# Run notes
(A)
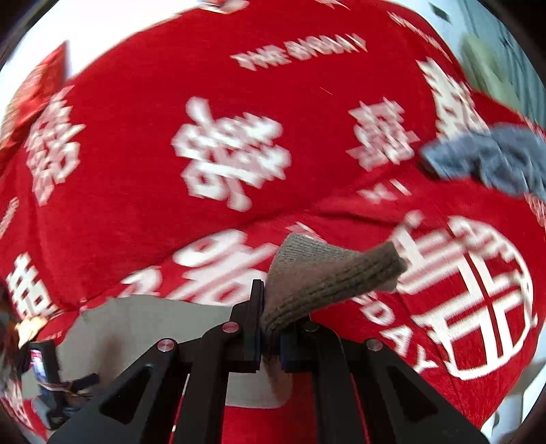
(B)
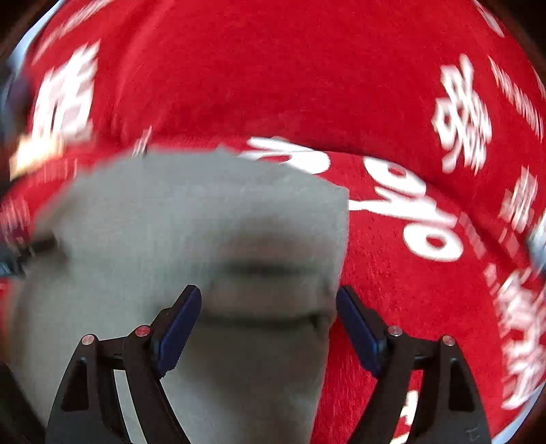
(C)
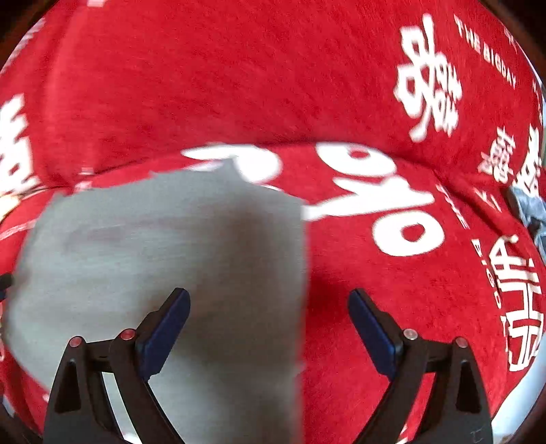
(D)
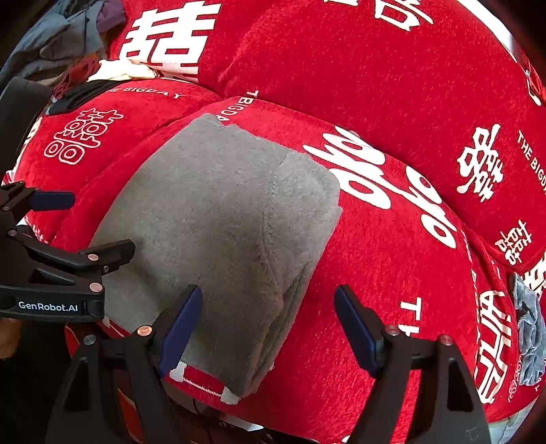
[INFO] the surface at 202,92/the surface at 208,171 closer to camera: The surface at 208,171.
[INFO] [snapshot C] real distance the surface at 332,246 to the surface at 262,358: 126 millimeters.
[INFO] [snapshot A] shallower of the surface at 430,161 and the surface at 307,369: The surface at 307,369.
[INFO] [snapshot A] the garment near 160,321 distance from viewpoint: 282 millimeters.
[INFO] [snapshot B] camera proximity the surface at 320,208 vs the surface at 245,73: The surface at 320,208.
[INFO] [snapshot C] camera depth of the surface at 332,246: 207 millimeters.
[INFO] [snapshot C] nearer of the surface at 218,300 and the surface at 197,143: The surface at 218,300.
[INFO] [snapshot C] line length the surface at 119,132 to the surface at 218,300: 258 millimeters.
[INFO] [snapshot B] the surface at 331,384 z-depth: 113 millimeters.
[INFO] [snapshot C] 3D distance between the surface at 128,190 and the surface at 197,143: 120 millimeters.
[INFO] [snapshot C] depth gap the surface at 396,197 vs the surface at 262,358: 107 millimeters.
